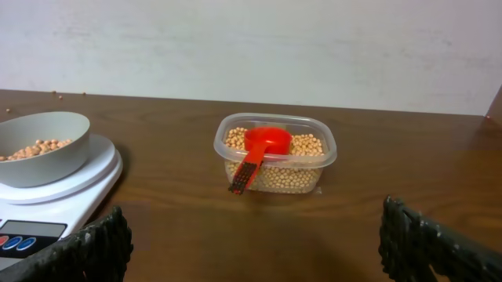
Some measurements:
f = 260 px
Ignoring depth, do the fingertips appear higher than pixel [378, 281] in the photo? yes
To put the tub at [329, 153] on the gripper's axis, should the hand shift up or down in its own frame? down
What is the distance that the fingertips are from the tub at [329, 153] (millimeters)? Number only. 237
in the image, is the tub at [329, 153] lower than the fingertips no
